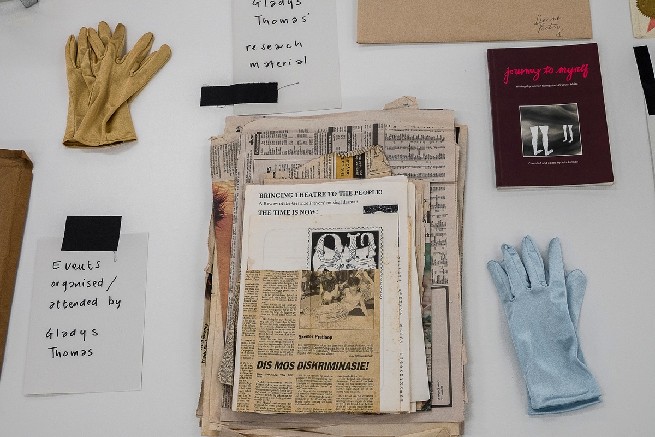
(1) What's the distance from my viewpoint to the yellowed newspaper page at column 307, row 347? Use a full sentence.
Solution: The yellowed newspaper page at column 307, row 347 sits 83.1 centimetres from the camera.
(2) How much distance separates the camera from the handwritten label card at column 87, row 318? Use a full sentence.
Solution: From where the picture was taken, the handwritten label card at column 87, row 318 is about 88.2 centimetres away.
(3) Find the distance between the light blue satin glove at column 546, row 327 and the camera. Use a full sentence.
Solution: The light blue satin glove at column 546, row 327 appears at a camera distance of 84.3 centimetres.
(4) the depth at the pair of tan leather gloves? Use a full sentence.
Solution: The distance between the lens and the pair of tan leather gloves is 93.8 centimetres.
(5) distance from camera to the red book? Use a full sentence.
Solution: The image puts the red book at a depth of 89.2 centimetres.
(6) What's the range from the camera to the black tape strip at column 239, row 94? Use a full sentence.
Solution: The camera sees the black tape strip at column 239, row 94 at a depth of 93.6 centimetres.
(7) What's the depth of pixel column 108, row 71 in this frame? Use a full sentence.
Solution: Along the camera's viewing axis, pixel column 108, row 71 is 94.3 centimetres out.
